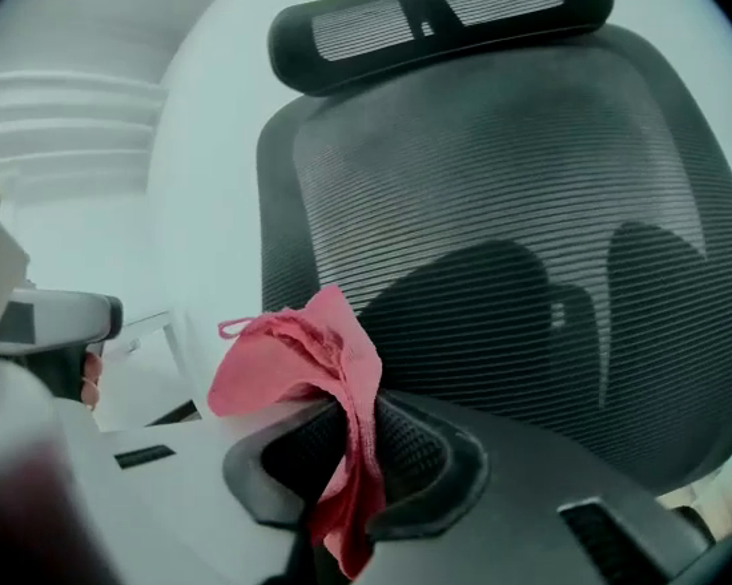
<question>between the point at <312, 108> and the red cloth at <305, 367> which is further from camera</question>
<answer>The point at <312, 108>.</answer>
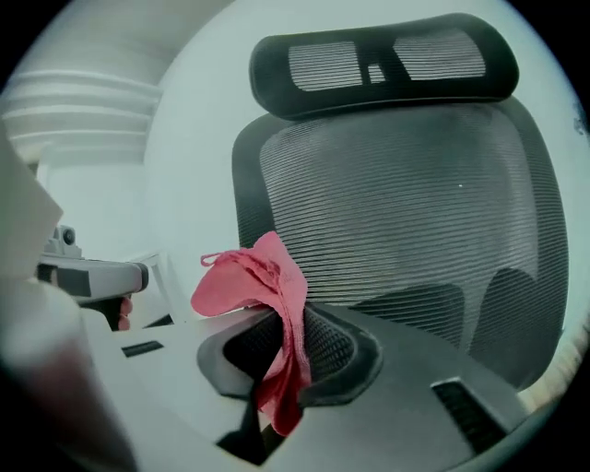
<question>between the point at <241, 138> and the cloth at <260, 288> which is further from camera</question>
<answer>The point at <241, 138>.</answer>
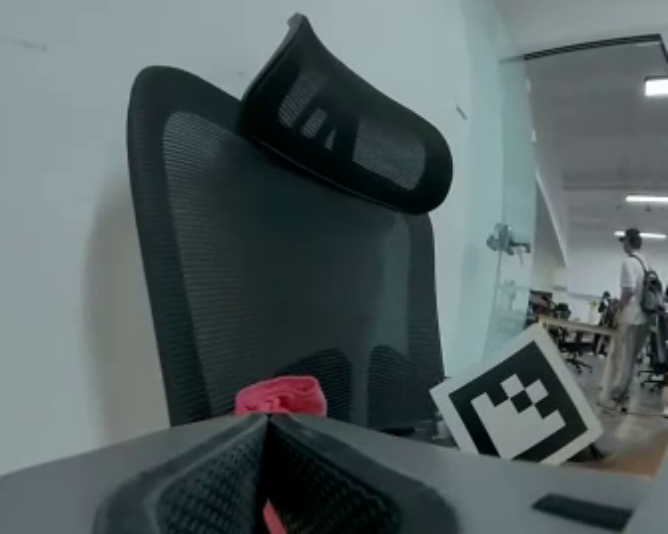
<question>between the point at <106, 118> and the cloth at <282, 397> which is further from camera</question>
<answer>The point at <106, 118>.</answer>
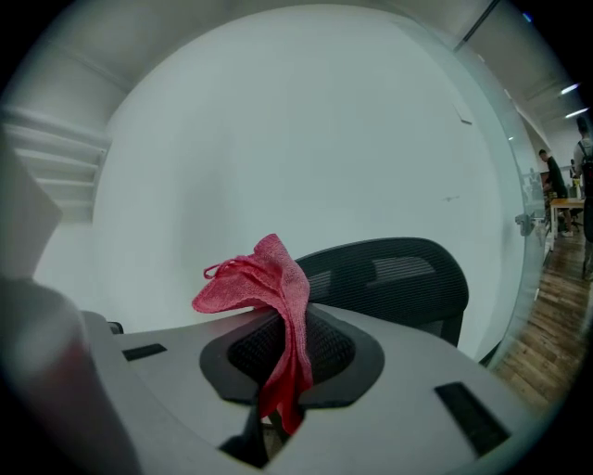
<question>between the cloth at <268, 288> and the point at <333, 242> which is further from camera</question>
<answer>The point at <333, 242>.</answer>
